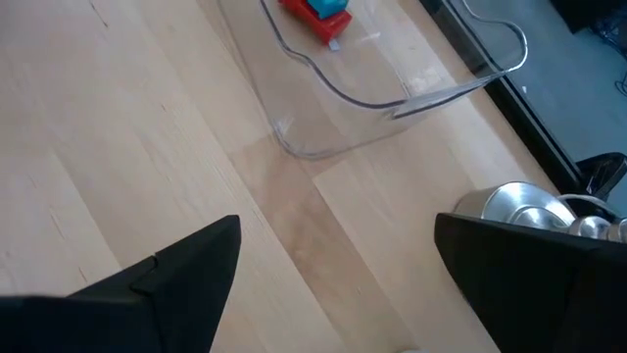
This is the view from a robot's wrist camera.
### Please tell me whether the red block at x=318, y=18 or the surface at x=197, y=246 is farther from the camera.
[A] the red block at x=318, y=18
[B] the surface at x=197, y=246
A

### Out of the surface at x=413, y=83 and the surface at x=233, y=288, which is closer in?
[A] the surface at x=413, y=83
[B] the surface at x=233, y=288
B

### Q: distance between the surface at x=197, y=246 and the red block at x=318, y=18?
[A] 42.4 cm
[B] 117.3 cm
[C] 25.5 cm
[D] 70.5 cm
C

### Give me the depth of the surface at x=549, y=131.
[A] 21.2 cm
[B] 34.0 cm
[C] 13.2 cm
B

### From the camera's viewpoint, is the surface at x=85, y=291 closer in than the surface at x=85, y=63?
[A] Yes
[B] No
A

